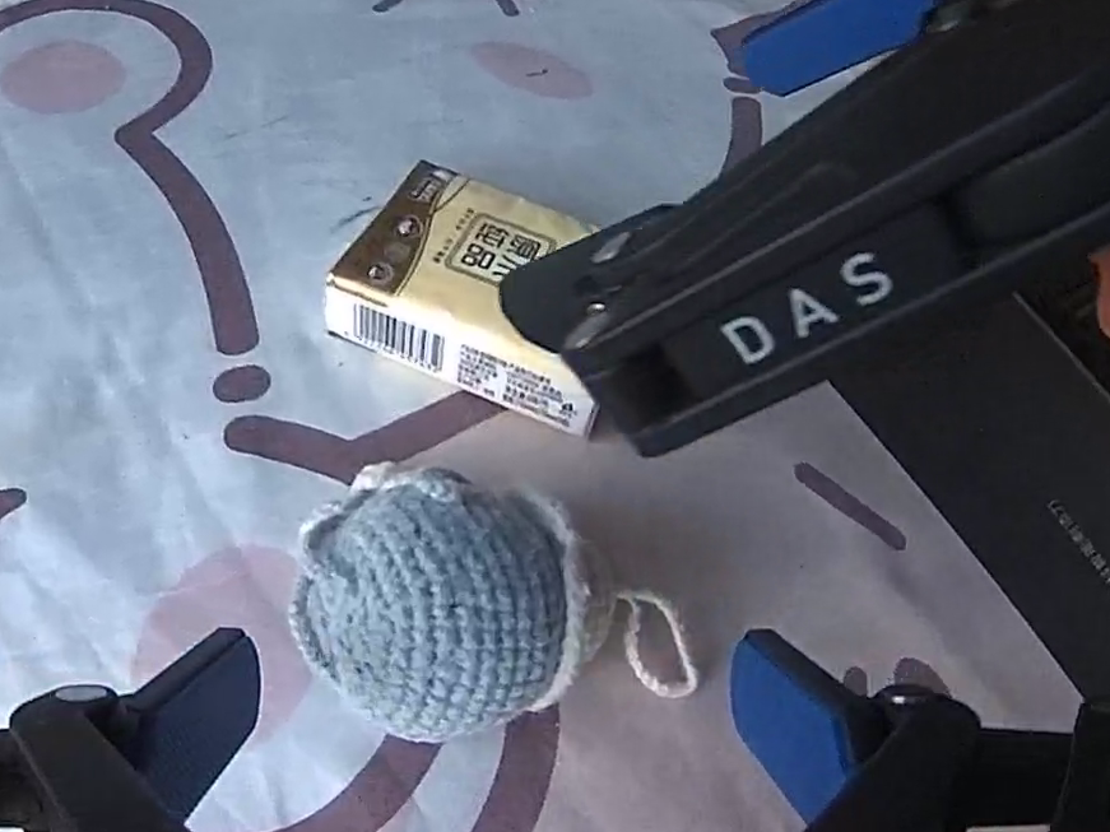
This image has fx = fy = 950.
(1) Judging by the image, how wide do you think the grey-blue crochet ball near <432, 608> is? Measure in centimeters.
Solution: Approximately 5.1 centimeters.
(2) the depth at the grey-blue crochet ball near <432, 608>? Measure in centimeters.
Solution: Approximately 16.2 centimeters.
